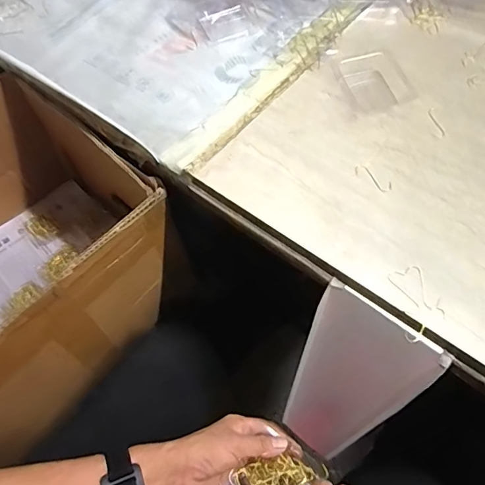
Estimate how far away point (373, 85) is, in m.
0.491
